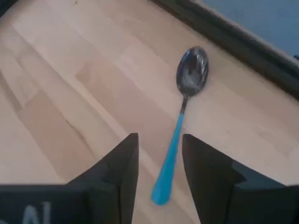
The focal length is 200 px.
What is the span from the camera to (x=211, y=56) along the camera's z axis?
9.32 inches

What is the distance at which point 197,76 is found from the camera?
0.220 metres

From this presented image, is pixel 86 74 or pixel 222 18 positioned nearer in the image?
pixel 222 18

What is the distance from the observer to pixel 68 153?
24.2 centimetres

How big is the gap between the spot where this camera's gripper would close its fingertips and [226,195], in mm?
52

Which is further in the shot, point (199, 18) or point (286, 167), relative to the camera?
point (199, 18)

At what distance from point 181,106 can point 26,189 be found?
8.02 inches

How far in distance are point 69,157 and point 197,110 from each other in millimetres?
162

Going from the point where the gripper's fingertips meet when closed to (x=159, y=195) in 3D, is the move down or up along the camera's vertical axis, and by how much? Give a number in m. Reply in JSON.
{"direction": "down", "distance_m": 0.068}

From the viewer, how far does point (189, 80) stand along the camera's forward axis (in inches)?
8.71

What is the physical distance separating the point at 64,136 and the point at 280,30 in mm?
276

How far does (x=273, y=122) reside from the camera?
0.204 meters

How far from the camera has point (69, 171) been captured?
235 mm

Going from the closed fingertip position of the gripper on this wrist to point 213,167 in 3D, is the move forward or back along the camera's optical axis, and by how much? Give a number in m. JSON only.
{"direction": "back", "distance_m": 0.041}

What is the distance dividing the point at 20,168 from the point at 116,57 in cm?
18.9

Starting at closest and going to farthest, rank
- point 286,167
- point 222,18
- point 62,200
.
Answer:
point 62,200
point 286,167
point 222,18

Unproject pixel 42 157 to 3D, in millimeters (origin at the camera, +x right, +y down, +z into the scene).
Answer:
(-135, 58, 247)

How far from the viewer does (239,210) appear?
0.175ft

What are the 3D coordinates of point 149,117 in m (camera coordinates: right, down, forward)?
(0.000, 0.007, 0.232)

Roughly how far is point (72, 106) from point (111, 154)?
0.661 ft

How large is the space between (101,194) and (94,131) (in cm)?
20.7

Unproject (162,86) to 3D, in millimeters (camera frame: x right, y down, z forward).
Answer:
(15, -31, 240)

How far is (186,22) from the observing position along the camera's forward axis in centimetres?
25.4

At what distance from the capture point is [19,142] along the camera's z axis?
10.25 inches

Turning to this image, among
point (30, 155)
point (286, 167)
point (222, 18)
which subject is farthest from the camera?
point (30, 155)

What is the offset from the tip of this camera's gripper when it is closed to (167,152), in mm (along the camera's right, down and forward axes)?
(13, 25, 107)

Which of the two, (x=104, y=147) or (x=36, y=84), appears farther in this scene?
(x=36, y=84)
